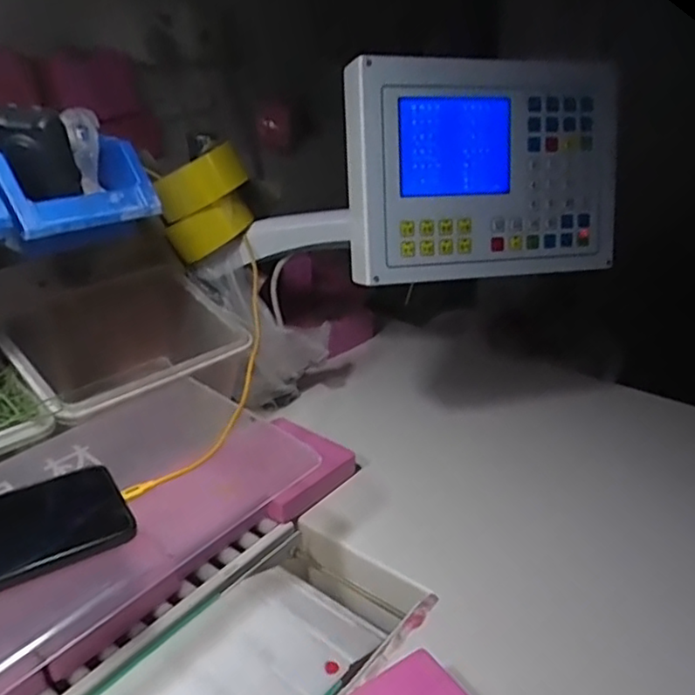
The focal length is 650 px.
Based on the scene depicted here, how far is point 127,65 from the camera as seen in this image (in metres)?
0.94

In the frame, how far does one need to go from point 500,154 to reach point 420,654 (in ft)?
1.31

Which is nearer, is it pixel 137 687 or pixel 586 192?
pixel 137 687

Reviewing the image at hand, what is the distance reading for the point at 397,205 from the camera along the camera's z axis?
535 mm

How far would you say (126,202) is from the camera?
0.53 m

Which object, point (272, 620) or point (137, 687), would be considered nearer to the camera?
point (137, 687)

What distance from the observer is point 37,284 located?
0.66m

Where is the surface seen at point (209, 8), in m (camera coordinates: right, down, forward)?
(-0.214, -0.527, 1.005)

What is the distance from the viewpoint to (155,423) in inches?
21.30

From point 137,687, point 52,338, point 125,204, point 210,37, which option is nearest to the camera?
point 137,687

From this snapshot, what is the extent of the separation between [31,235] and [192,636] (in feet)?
1.01

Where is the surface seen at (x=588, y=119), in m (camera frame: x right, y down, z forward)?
(0.208, -0.198, 0.560)

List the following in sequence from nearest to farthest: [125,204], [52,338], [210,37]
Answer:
[125,204], [52,338], [210,37]

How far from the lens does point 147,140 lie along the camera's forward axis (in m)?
0.97

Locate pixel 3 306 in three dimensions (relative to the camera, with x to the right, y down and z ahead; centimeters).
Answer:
(-34.1, -4.0, 64.1)

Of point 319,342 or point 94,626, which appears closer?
point 94,626

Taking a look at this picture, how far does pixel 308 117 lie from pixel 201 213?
0.47 m

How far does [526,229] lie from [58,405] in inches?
16.58

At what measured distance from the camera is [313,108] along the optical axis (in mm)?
1054

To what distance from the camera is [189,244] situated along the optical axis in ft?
2.23

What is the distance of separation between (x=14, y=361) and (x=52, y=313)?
0.14m

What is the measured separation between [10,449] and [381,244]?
32.9 cm

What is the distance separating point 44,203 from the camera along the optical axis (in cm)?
48.1
